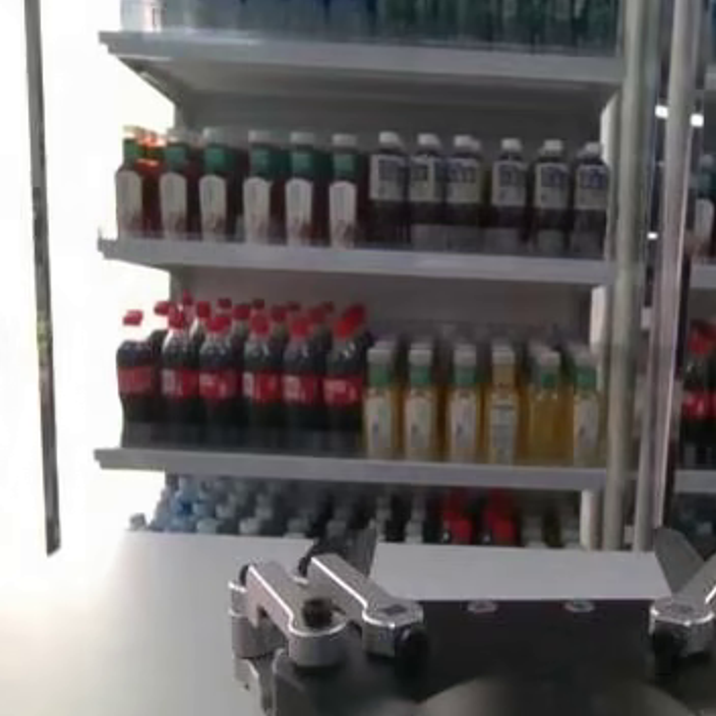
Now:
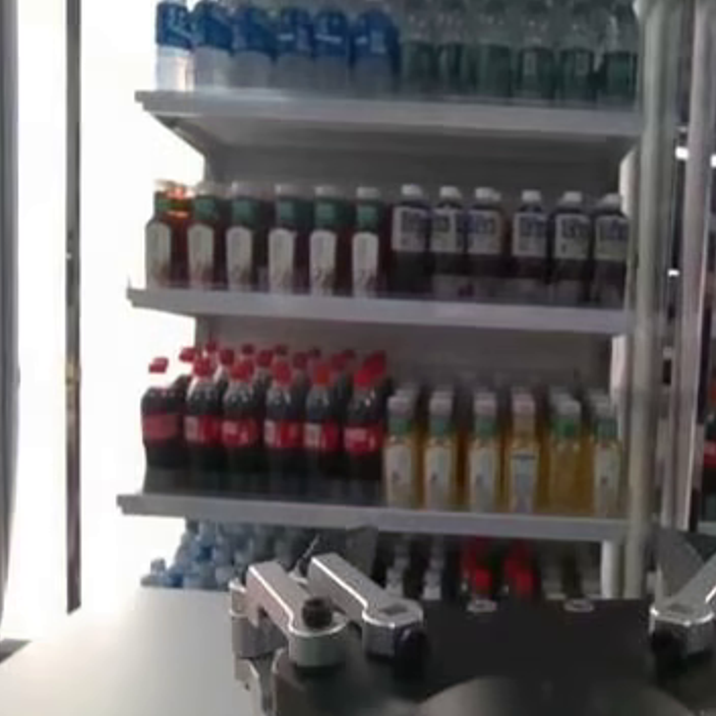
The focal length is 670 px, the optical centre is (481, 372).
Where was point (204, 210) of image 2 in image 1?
[175, 158]
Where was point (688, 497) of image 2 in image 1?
[666, 448]
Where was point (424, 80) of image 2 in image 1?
[401, 23]
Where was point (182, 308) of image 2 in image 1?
[155, 259]
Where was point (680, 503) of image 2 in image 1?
[658, 454]
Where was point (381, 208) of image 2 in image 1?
[358, 156]
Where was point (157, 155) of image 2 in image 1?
[126, 101]
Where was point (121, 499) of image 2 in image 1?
[98, 453]
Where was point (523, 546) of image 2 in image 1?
[503, 494]
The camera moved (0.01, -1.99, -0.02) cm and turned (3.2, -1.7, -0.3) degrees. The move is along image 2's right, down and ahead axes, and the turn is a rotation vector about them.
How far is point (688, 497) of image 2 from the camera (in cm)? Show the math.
Match in image 1: (666, 448)
Lens distortion: small
Corrected for the turn = (666, 448) rotated by (-3.2, 1.7, 0.3) degrees = (689, 488)
Shift in y = 488 − 497 = -9 px, too small to triangulate
Depth by eye ≈ 105.0 cm
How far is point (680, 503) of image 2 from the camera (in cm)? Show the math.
Match in image 1: (658, 454)
Lens distortion: small
Corrected for the turn = (658, 454) rotated by (-3.2, 1.7, 0.3) degrees = (681, 494)
Shift in y = 494 − 503 = -9 px, too small to triangulate
Depth by eye ≈ 105.3 cm
